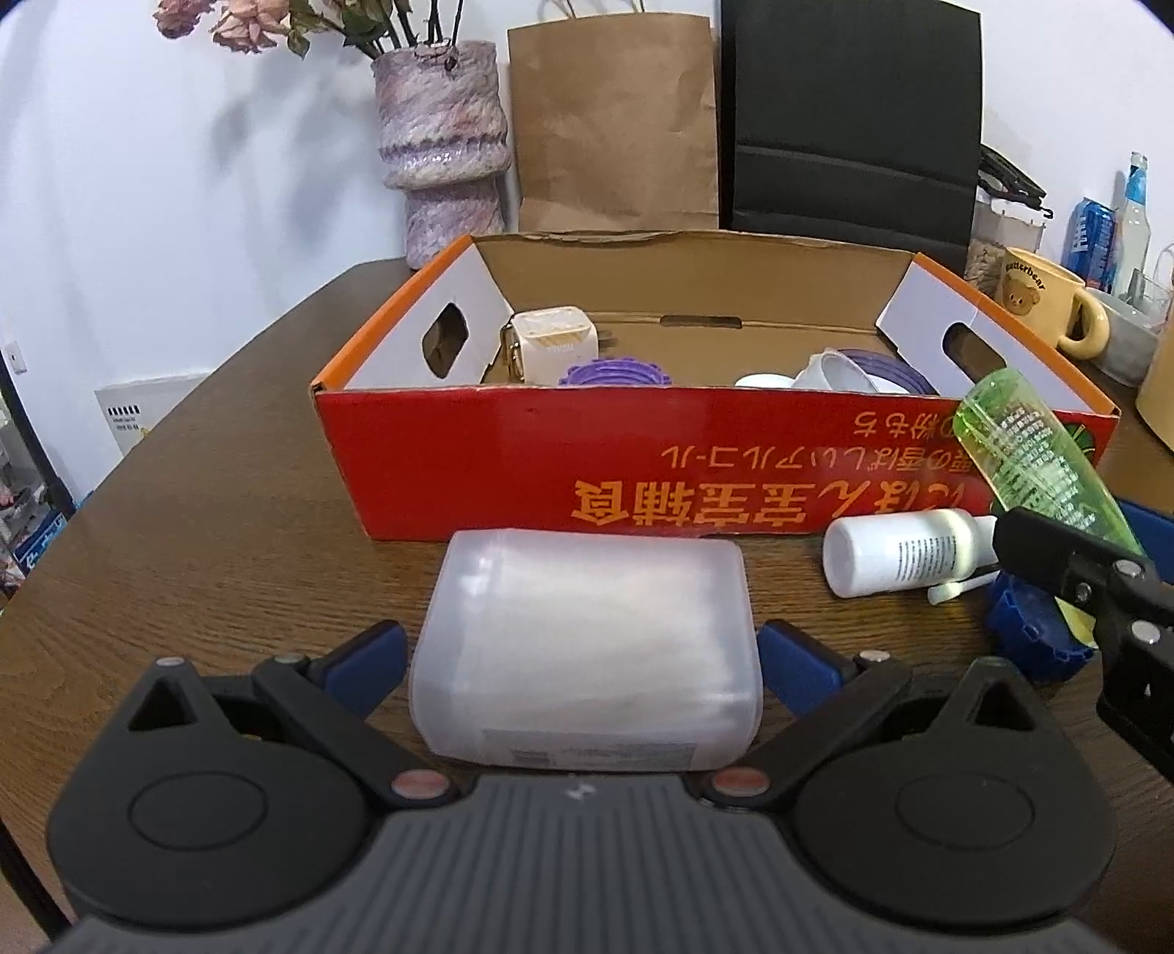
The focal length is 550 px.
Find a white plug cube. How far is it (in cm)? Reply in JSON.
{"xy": [543, 340], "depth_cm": 28.7}
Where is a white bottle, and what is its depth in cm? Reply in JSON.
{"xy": [899, 551], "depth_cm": 16.4}
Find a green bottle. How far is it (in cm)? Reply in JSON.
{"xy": [1028, 456], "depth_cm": 11.7}
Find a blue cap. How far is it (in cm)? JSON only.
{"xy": [1032, 630], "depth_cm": 13.6}
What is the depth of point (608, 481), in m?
0.185
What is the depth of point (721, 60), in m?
0.407
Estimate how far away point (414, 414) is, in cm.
17.0
